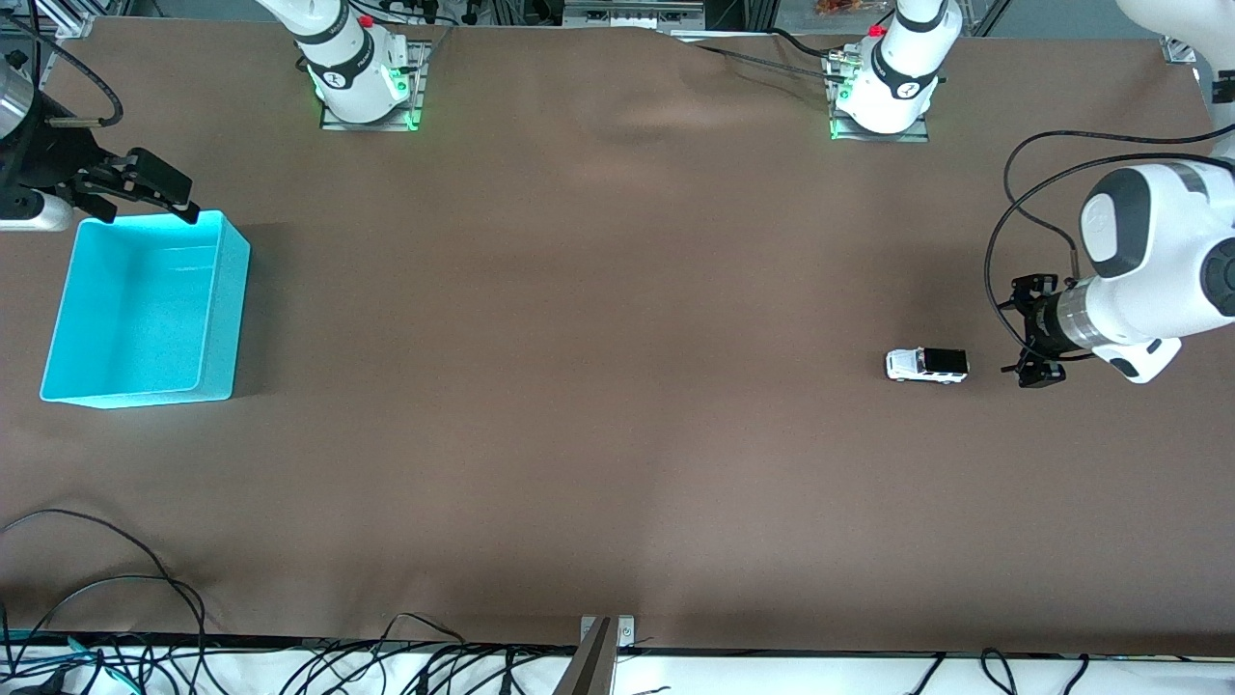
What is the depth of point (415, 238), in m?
1.17
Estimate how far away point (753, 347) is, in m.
1.11
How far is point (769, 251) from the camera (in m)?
1.16
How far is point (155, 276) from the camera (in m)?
1.14
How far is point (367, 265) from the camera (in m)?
1.15
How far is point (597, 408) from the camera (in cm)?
107.0
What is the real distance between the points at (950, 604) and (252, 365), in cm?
121.4
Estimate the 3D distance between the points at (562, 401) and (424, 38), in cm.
83.8
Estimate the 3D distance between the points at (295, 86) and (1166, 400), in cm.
171.6
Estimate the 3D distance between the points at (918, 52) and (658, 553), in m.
0.94
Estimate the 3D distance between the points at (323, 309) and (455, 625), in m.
0.59
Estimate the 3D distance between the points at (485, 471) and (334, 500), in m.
0.25
